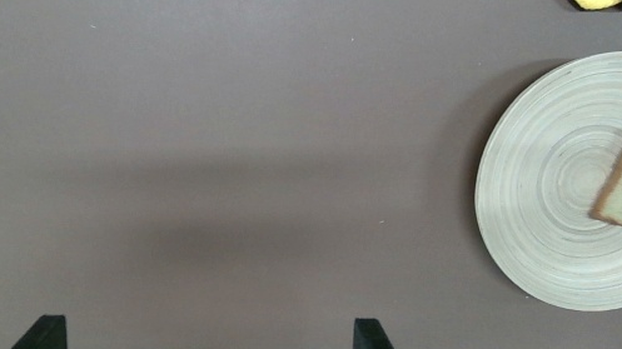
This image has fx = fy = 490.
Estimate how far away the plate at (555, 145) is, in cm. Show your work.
Real span ~ 27.4 cm
Opposite edges: (557, 68), (557, 305)
Span in pixels = 305 - 68 = 237 px
Distance from the camera = focal length * real span / span in pixels = 490 * 27.4 / 237 = 56.6 cm
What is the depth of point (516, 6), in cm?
52.9
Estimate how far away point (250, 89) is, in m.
0.54
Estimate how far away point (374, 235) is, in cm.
56.9
